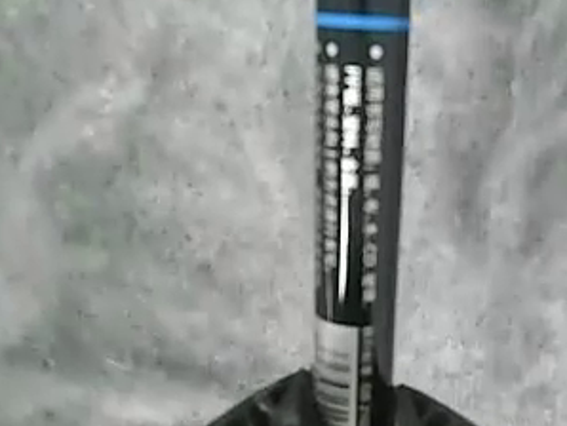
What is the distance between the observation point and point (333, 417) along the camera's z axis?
0.406 ft

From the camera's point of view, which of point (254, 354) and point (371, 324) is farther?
point (254, 354)

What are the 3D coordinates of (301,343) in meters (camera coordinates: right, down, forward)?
(0.003, 0.025, 0.162)

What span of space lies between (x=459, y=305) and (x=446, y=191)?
2.3cm

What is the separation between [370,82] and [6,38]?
0.069 meters

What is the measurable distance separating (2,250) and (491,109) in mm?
90

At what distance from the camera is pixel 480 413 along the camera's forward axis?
0.163 metres

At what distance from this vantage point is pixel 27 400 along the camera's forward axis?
0.579 feet

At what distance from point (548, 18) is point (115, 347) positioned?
9.9 cm

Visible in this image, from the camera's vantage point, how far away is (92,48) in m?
0.145

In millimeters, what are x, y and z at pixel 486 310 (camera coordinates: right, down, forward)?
(37, 18, 154)

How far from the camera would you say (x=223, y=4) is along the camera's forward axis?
0.456ft

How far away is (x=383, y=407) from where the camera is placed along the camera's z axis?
0.124 m

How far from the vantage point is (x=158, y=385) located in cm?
17.1

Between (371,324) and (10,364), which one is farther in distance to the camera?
(10,364)

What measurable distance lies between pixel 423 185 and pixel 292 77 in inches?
1.12

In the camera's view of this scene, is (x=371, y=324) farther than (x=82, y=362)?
No

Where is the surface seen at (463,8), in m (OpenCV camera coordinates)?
(0.028, -0.032, 0.133)

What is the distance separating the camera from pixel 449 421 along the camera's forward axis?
0.117 metres

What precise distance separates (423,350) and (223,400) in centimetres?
4.1

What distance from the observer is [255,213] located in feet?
0.501
